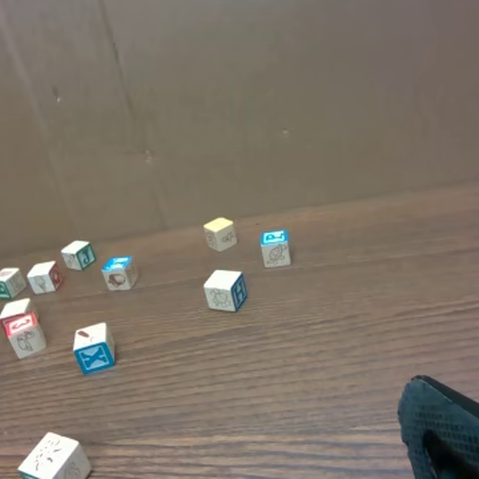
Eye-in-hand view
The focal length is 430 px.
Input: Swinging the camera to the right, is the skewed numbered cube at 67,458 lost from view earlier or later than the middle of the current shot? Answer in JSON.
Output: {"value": "earlier"}
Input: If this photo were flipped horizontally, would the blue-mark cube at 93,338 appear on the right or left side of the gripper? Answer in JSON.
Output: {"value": "right"}
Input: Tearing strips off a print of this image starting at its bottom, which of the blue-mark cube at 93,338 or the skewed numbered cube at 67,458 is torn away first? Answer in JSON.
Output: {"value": "the skewed numbered cube"}
